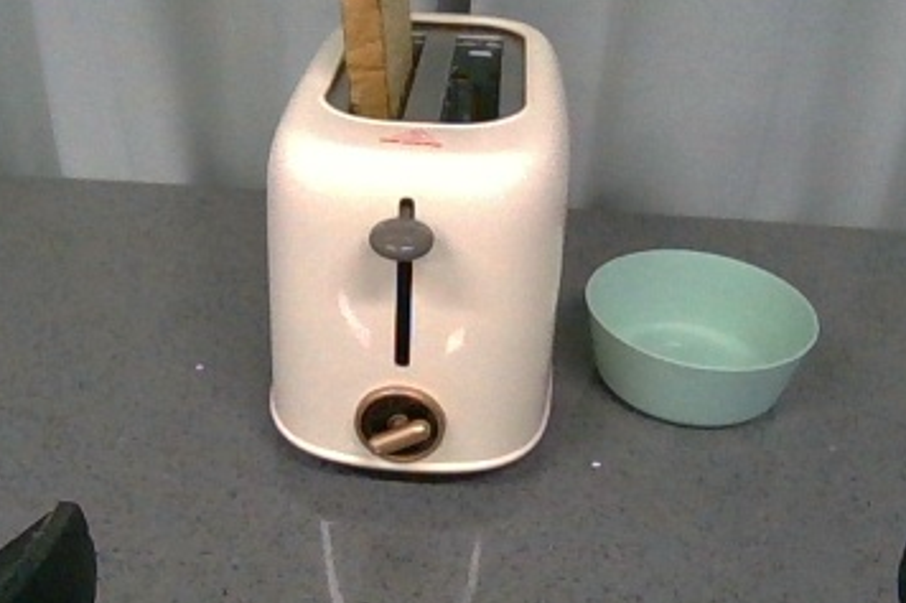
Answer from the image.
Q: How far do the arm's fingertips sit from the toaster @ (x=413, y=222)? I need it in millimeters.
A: 290mm.
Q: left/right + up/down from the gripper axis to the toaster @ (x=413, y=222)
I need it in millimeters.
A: Left 3mm, down 87mm.
